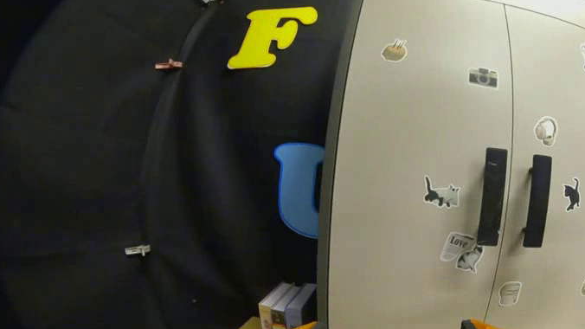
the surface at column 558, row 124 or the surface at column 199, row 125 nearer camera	the surface at column 558, row 124
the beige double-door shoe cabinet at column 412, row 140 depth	36.0 centimeters
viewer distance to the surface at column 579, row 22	25.7 centimeters
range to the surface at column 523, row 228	28.4 centimeters
